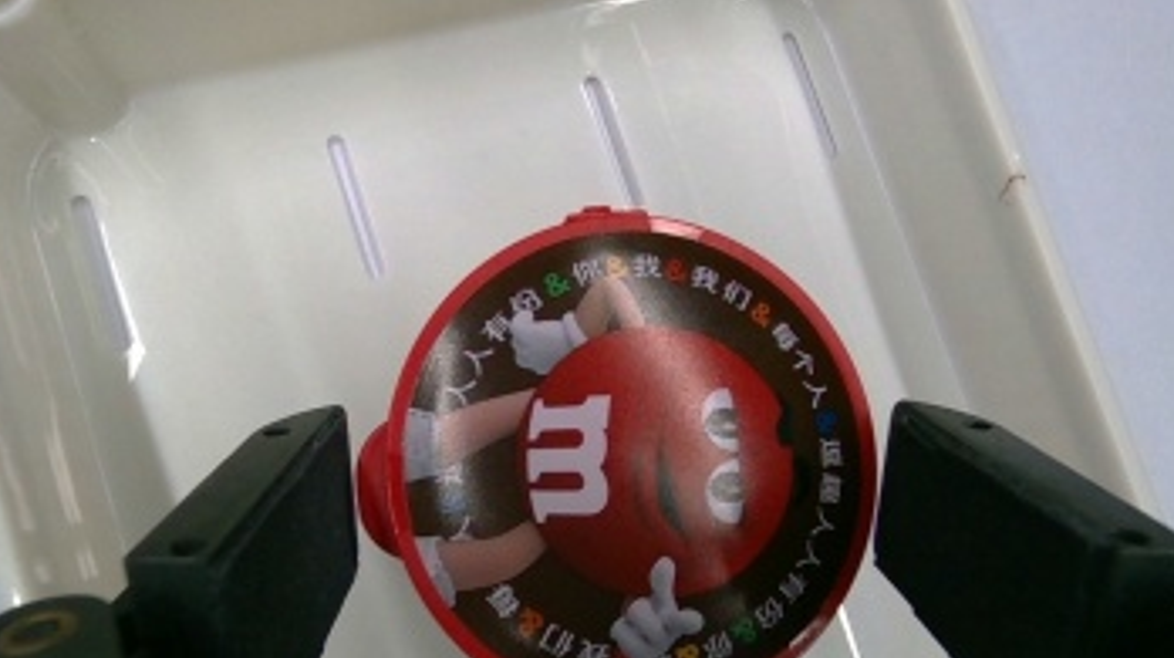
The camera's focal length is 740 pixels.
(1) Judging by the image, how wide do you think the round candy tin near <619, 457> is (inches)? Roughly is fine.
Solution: 2 inches
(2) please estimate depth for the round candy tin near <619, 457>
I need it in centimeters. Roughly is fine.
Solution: 8 centimeters
